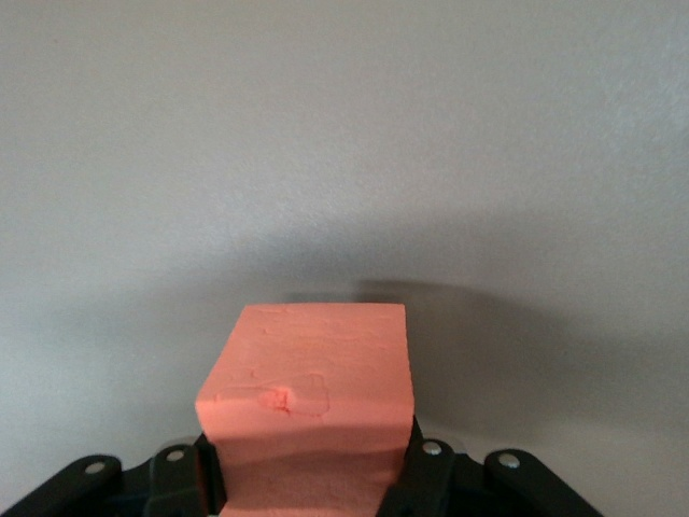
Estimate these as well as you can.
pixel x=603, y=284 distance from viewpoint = 0.161 m
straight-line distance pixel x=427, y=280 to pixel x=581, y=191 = 0.071 m
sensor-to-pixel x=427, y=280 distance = 0.187 m
